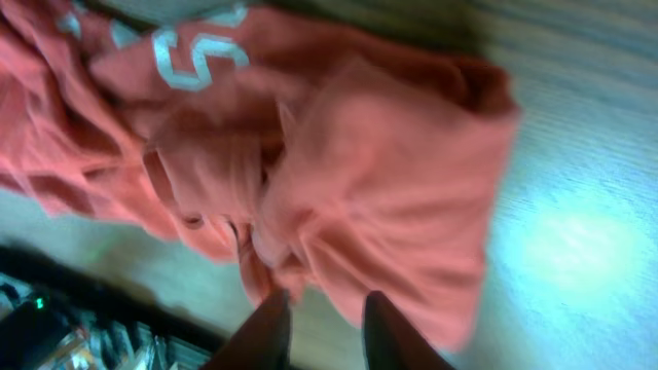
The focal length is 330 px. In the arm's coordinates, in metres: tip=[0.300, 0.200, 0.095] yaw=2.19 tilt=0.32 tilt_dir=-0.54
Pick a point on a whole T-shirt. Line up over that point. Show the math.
Whole T-shirt: at (371, 142)
Going straight down, the gripper lands at: (366, 195)
Gap right in the picture ≈ 0.000 m
Gap up in the picture ≈ 0.026 m
Picture right, in the arm's axes = (cos(yaw), sin(yaw)) = (cos(2.19), sin(2.19)) = (-0.580, 0.814)
Picture up, in the arm's axes = (-sin(yaw), cos(yaw)) = (-0.814, -0.580)
Move = gap right * picture right + gap up * picture up = 0.000 * (-0.580, 0.814) + 0.026 * (-0.814, -0.580) = (-0.021, -0.015) m
New position = tip + move = (0.300, 0.200) + (-0.021, -0.015) = (0.279, 0.185) m
Distance to move = sqrt((-0.021)^2 + (-0.015)^2) = 0.026 m
Already lined up (within 0.02 m)? 0.026 >= 0.02, so no
